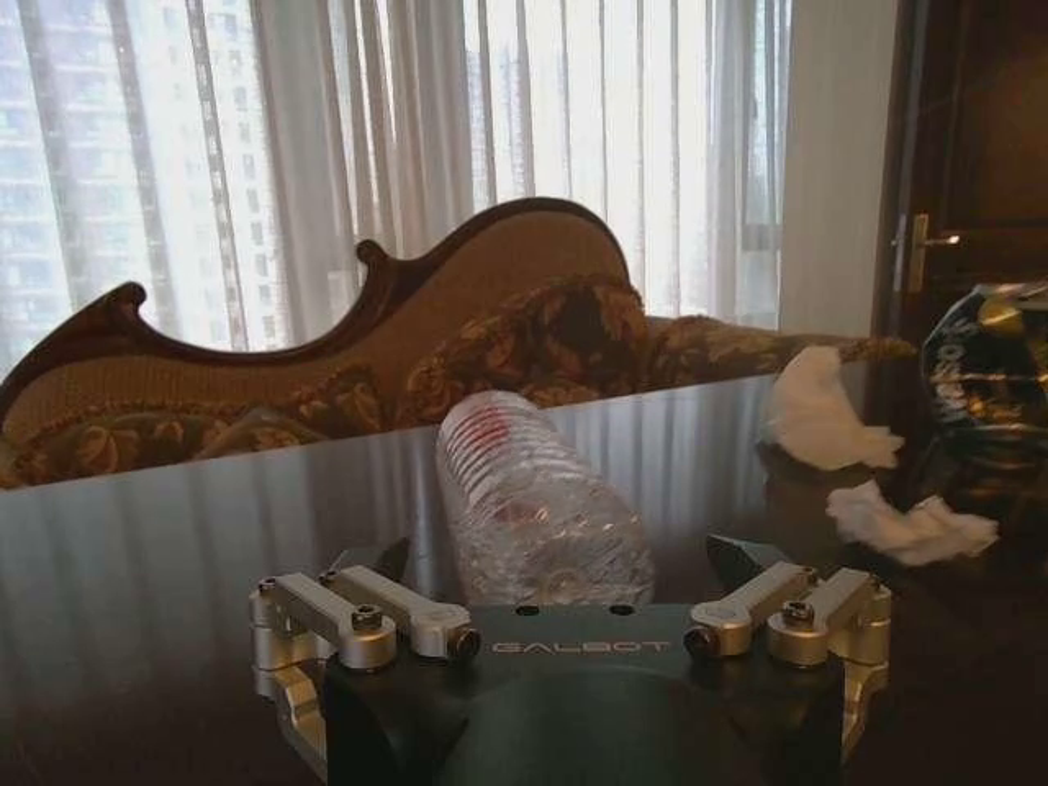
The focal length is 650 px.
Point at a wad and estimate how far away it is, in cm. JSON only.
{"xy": [817, 415], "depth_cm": 40.5}
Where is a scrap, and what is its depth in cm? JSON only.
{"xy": [911, 526], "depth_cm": 27.0}
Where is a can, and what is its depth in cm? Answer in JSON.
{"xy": [983, 370], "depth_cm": 42.5}
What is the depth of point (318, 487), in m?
0.369
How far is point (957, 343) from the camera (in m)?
0.429
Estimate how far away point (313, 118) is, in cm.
212.2
